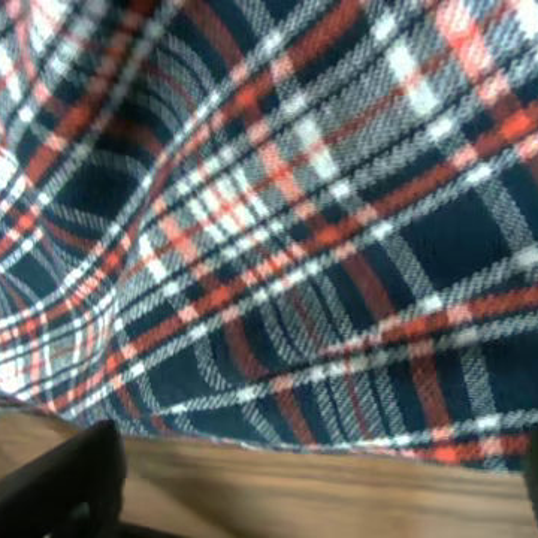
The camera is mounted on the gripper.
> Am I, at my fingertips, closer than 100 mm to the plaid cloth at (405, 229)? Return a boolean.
True
